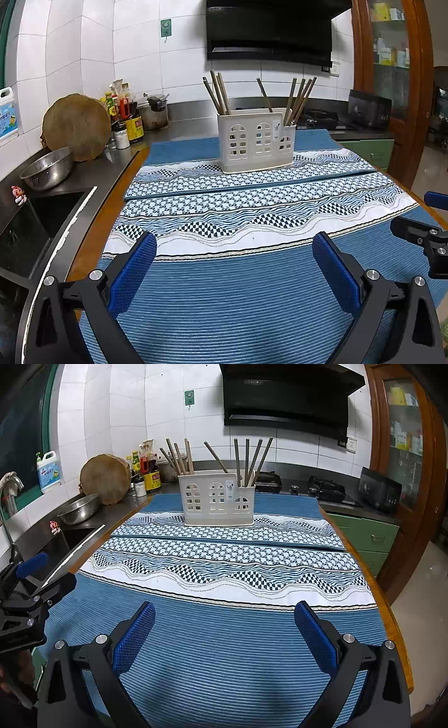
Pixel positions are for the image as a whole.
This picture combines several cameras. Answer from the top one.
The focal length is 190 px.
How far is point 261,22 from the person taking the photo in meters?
0.892

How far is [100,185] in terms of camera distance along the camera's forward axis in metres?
0.505

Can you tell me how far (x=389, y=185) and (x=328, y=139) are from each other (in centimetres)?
31.9

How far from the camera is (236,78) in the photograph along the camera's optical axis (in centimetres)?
114.7

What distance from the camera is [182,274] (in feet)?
0.794

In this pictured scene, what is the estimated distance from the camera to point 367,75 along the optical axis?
1.062 metres

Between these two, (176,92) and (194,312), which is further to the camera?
(176,92)

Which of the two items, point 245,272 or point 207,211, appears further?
point 207,211

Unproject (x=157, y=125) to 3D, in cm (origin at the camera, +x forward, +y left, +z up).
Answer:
(102.4, 37.9, 31.4)

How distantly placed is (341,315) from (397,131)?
4.474 feet

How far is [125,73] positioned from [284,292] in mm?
1377

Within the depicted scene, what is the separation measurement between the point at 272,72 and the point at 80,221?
1.327 meters

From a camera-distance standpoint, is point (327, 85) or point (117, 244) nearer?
point (117, 244)

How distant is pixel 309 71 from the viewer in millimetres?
1157

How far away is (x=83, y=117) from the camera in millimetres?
612

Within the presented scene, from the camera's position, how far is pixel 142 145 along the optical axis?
81.4 centimetres

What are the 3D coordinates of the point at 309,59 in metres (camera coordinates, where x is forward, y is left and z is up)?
(1.057, -0.579, 0.848)
